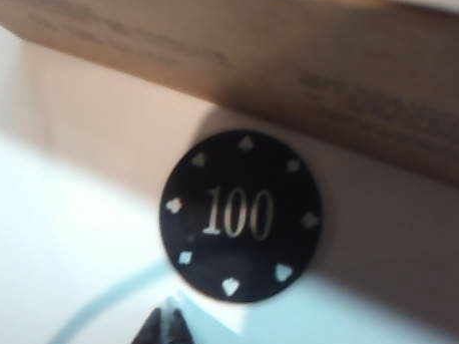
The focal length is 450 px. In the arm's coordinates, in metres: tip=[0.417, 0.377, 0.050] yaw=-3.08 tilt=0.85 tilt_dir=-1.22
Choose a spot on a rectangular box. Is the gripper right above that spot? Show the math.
Rectangular box: at (285, 64)
Going straight down, the gripper lands at: (178, 307)
Error right in the picture ≈ 0.032 m
Error up in the picture ≈ 0.036 m
Picture right, in the arm's axes = (cos(yaw), sin(yaw)) = (cos(-3.08), sin(-3.08)) = (-0.998, -0.062)
Picture up, in the arm's axes = (-sin(yaw), cos(yaw)) = (0.062, -0.998)
Move = error right × picture right + error up × picture up = 0.032 × (-0.998, -0.062) + 0.036 × (0.062, -0.998) = (-0.030, -0.038) m
Goal = tip + move = (0.417, 0.377) + (-0.030, -0.038) = (0.387, 0.339) m
Length of the move = √((-0.030)² + (-0.038)²) = 0.048 m
Lined up (within 0.02 m)? 0.048 ≥ 0.02, so no
